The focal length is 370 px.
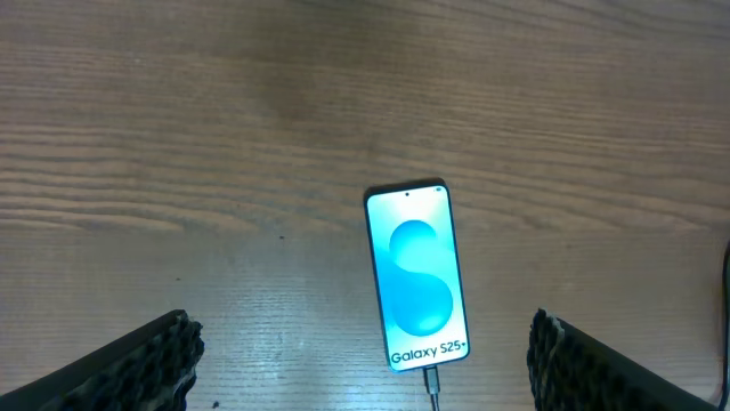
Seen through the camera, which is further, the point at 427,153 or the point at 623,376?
the point at 427,153

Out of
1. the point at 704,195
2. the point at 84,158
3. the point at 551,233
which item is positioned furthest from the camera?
the point at 704,195

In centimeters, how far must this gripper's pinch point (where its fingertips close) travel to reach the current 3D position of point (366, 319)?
23.7

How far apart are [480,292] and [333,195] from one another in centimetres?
16.1

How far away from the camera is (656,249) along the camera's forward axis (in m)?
0.367

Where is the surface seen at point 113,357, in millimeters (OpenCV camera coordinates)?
(-49, 29, 71)

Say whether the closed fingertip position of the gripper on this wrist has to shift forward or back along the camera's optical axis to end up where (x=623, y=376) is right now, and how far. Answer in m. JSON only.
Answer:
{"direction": "back", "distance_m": 0.028}

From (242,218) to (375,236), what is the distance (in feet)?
0.368

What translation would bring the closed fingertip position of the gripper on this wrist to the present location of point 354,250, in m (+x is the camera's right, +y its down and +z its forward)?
(-0.011, 0.005, 0.226)

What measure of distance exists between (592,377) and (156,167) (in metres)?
0.317

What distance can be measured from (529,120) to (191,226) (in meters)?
0.314

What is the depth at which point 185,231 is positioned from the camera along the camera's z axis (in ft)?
0.986

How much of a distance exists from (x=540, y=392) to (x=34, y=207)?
0.360 m

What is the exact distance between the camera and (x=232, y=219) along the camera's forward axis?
1.004 ft

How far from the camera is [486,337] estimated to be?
340mm

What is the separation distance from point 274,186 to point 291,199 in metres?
0.018

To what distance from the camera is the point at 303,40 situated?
1.031ft

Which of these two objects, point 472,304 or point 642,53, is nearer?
point 472,304

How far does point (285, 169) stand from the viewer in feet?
1.025

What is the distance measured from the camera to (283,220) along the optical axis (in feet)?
1.025

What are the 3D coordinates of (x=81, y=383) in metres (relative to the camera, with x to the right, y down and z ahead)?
(-0.049, 0.030, 0.063)

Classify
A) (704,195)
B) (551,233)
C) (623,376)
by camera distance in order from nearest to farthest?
(623,376) → (551,233) → (704,195)

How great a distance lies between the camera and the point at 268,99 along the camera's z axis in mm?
310

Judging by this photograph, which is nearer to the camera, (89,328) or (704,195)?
(89,328)

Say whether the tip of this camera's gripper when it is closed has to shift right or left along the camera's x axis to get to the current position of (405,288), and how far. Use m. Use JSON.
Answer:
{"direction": "right", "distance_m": 0.033}

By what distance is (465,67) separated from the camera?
336 mm

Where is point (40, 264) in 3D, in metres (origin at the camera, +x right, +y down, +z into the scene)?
(-0.254, 0.045, 0.285)
